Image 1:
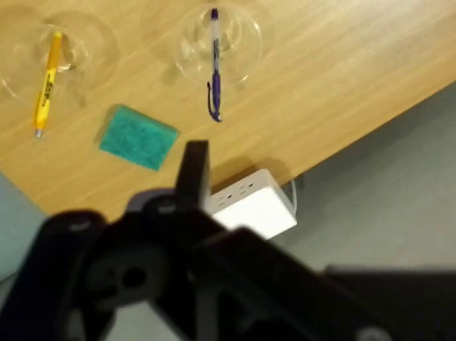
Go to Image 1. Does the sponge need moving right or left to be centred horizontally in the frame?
Right.
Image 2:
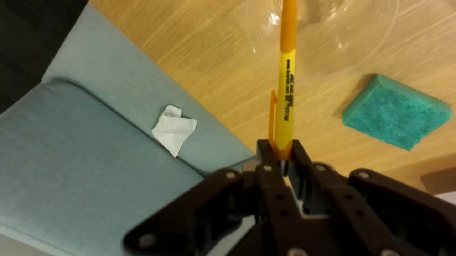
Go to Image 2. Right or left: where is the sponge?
Right.
